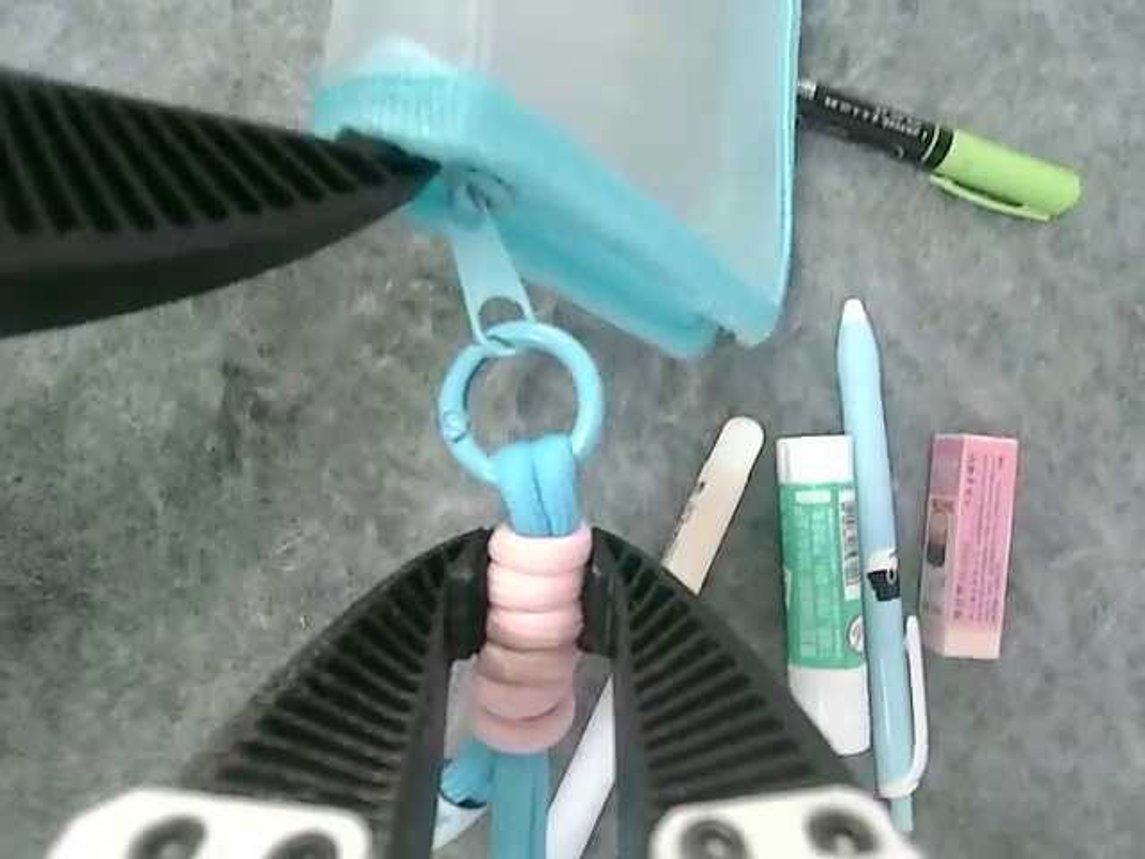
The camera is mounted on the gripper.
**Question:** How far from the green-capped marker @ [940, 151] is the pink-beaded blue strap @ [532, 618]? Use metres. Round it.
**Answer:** 0.19

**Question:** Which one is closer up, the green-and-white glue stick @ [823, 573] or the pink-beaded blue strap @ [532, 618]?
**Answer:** pink-beaded blue strap

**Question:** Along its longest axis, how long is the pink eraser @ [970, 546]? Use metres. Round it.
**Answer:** 0.06

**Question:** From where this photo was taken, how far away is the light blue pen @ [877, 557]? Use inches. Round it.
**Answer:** 9

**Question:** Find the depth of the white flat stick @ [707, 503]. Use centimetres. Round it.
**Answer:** 22

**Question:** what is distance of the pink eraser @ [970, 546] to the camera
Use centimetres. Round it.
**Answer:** 22

